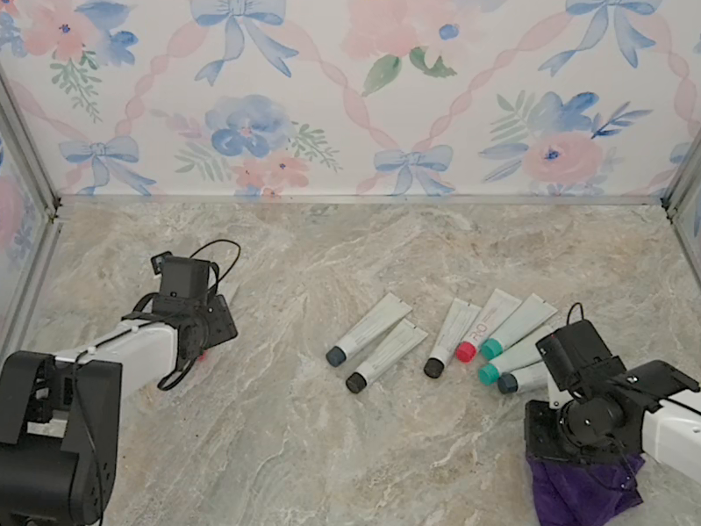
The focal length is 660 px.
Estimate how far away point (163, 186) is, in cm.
125.9
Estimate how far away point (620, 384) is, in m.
0.613
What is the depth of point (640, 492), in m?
0.882
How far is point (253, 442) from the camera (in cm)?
93.5
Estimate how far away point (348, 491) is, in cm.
88.8
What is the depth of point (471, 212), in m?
1.220
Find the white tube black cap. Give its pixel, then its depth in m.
(435, 364), 0.987 m
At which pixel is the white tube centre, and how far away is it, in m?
(392, 310), 1.075 m
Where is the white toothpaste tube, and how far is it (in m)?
(533, 309), 1.071 m
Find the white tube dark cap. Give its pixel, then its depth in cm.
(407, 336), 103.5 cm
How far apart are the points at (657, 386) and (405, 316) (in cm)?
49.5
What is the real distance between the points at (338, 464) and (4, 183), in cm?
72.9
